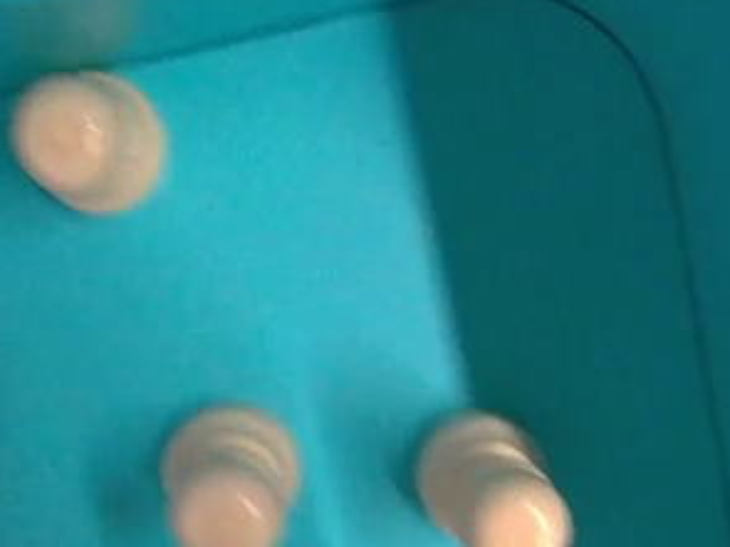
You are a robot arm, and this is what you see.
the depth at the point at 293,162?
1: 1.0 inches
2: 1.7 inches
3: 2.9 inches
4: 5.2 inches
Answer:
4
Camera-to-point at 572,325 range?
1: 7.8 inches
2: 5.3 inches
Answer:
2
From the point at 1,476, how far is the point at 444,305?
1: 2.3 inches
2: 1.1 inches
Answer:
1
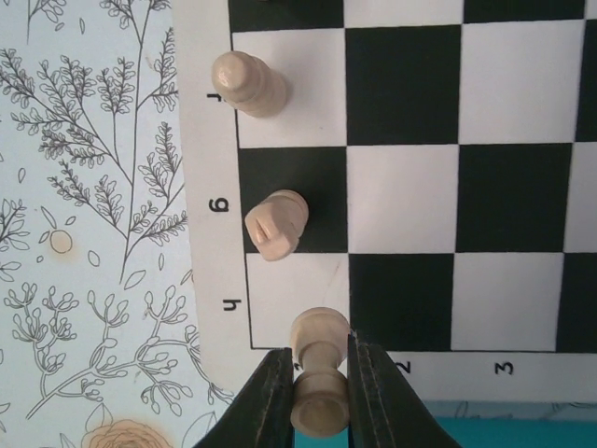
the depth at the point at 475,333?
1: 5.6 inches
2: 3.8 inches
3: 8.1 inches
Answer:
1
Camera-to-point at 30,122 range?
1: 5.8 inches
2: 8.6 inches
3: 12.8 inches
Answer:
1
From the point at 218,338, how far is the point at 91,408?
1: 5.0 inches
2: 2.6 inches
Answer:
2
